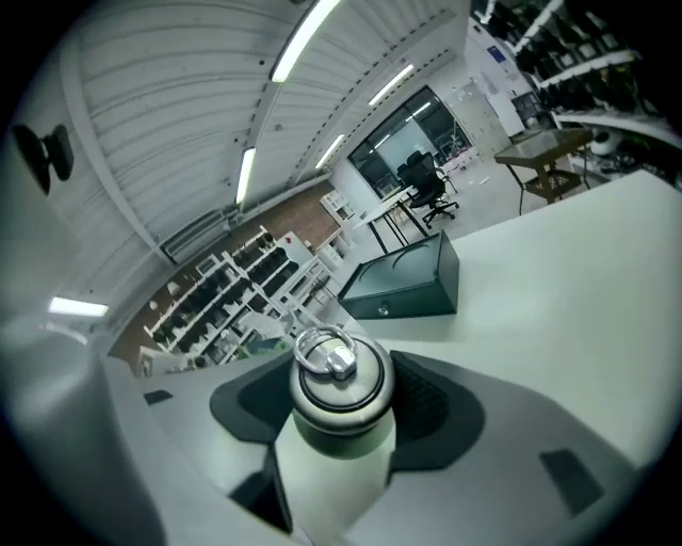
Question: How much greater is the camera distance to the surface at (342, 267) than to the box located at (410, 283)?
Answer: 3.79 meters.

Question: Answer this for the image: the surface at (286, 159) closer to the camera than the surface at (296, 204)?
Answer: Yes.

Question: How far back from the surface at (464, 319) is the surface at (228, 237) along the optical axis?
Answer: 3.06 meters.

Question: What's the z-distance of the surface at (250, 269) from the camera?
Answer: 2.98 meters.

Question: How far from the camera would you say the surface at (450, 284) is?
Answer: 0.22 meters.

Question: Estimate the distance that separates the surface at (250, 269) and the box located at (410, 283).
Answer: 3.40 meters.

